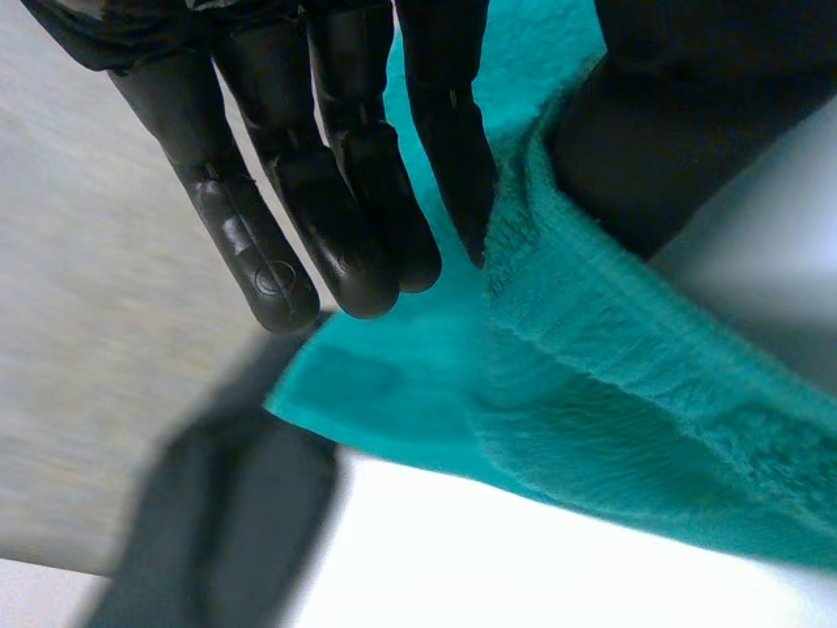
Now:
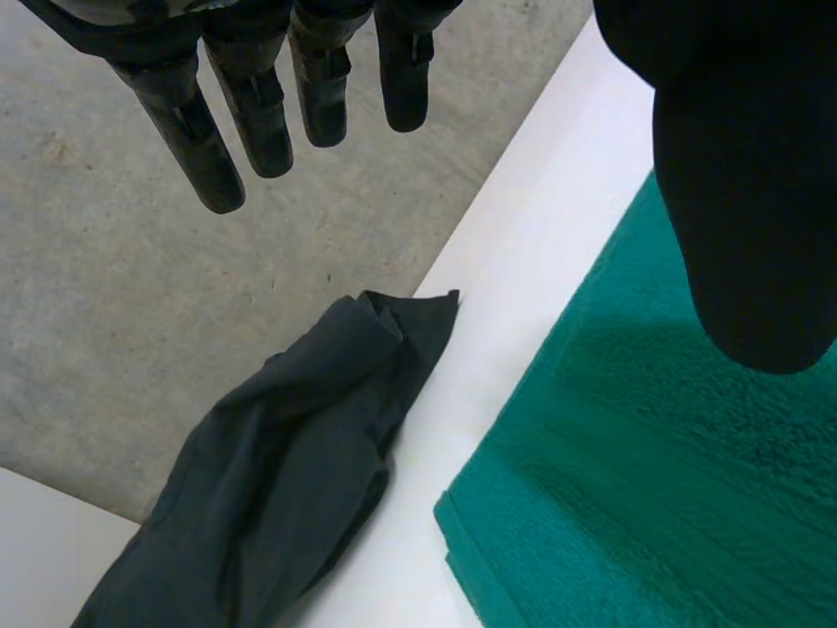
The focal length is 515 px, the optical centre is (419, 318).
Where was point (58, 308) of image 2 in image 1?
out of view
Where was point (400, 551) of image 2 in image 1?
[357, 543]
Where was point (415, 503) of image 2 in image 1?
[364, 497]
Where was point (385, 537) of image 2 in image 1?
[342, 534]
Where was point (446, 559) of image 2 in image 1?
hidden
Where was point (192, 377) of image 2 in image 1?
[140, 422]
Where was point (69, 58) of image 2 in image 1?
out of view
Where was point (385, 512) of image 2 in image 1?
[340, 511]
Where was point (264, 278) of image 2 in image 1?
[195, 312]
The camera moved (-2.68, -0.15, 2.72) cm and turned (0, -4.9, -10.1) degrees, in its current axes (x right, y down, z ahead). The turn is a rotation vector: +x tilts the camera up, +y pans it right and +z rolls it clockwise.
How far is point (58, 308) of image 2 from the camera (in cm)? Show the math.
Same point in image 1: out of view, so can't triangulate
Depth by eye ≈ 54.7 cm
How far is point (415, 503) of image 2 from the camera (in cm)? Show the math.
Same point in image 1: (364, 497)
Lens distortion: small
With the camera's turn undone = (364, 497) rotated by (0, 4.9, 10.1) degrees = (378, 487)
Shift in x = 378 - 415 = -37 px
Pixels from centre = 378 - 419 = -41 px
Depth = (focal length × move right - pixels from centre × move ahead) / shift = (515 × (-2.68) - (-41) × 2.72) / (-37) = (-1380.2 - (-111.52)) / (-37) = -1268.68 / (-37) = 34.3 cm
